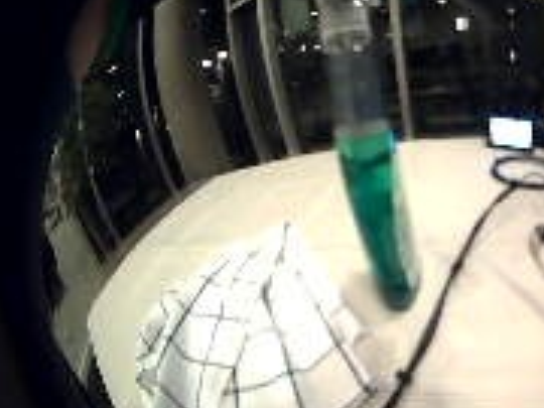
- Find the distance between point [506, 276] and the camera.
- 0.151 metres
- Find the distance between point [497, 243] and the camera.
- 0.189 metres
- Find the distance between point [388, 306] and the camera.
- 0.203 metres
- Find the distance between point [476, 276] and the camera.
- 0.174 metres
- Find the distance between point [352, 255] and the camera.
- 0.296 metres
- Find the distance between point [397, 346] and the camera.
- 0.164 metres
